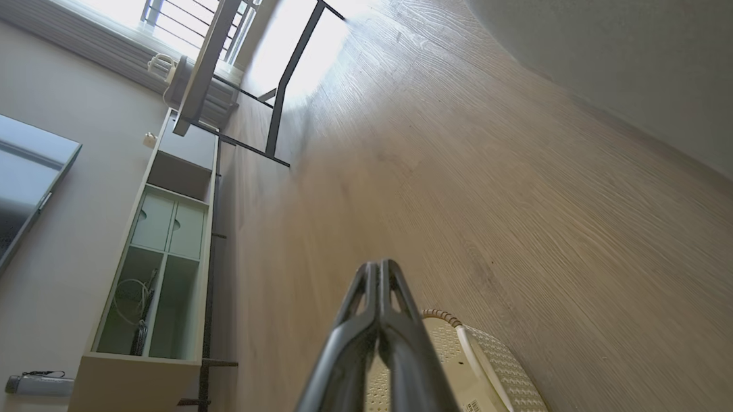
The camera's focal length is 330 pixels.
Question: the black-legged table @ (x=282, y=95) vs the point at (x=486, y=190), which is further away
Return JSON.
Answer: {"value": "black-legged table @ (x=282, y=95)"}

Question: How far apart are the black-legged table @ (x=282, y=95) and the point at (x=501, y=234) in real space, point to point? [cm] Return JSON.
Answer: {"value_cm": 132}

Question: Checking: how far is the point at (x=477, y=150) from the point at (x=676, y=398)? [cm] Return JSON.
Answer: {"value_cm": 46}

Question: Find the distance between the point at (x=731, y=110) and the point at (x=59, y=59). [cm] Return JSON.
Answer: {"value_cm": 372}

